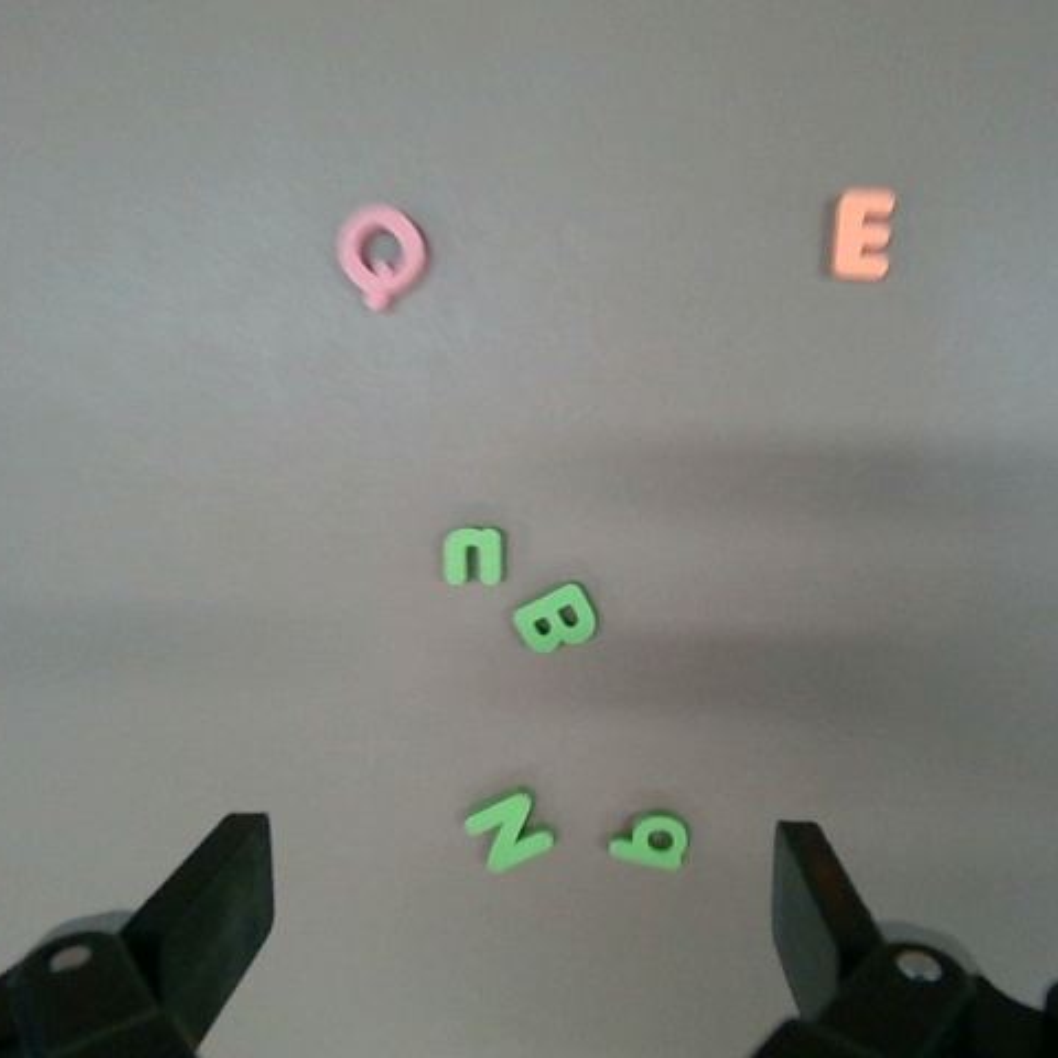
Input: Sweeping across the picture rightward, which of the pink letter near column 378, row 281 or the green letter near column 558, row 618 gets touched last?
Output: the green letter
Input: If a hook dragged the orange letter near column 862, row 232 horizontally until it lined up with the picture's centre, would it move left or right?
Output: left
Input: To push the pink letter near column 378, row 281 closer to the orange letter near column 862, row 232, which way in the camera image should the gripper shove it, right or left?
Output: right
